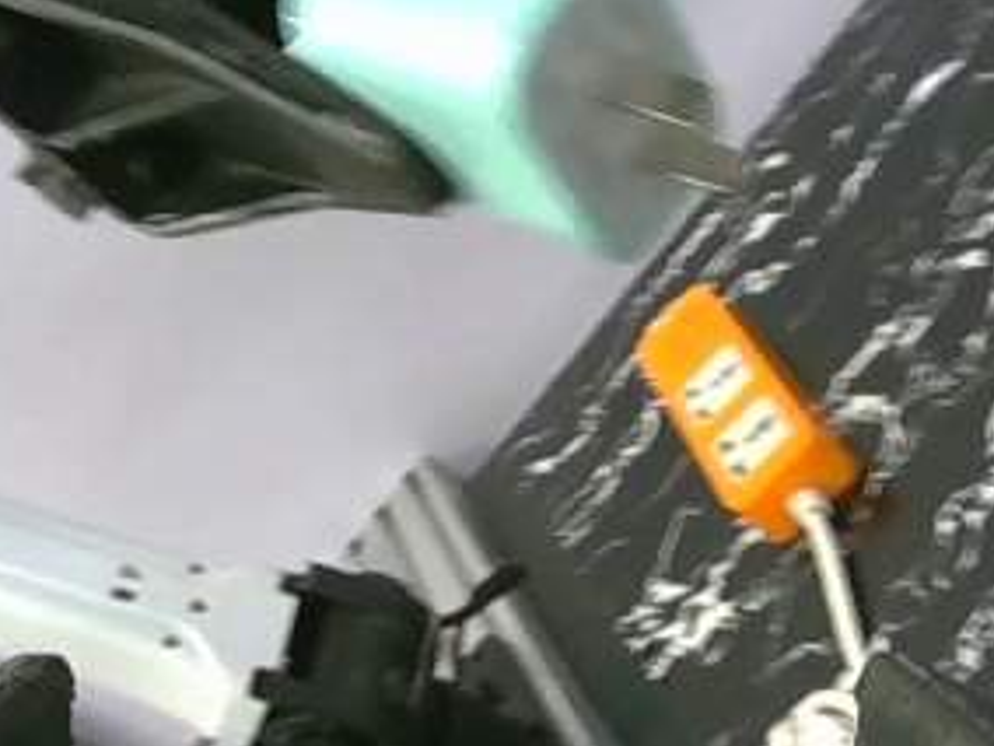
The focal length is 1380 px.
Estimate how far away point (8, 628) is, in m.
0.53
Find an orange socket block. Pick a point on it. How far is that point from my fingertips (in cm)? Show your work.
Where the fingertips would meet: at (459, 688), depth ≈ 14.9 cm
Orange socket block: at (747, 422), depth ≈ 60.4 cm
Ahead = object depth − fingertip depth = 60.4 − 14.9 = 45.5 cm
Right of the fingertips ≈ 12.1 cm
Down from the fingertips ≈ -5.8 cm
Total distance = √(ahead² + right² + down²) = √(45.5² + 12.1² + (-5.8)²) = 47.4 cm
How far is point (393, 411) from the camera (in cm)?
88.5
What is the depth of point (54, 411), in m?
0.83
